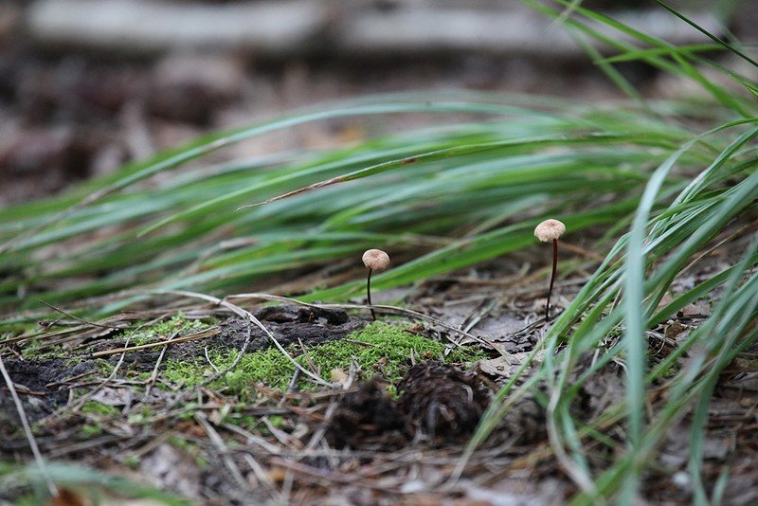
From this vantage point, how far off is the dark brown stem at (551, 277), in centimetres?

46.7 cm

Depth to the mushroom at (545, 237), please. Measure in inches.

17.6 in

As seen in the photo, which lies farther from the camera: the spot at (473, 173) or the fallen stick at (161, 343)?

The spot at (473, 173)

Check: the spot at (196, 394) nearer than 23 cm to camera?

No

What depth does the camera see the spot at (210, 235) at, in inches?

23.7 in

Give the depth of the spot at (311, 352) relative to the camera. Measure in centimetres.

45.8 cm

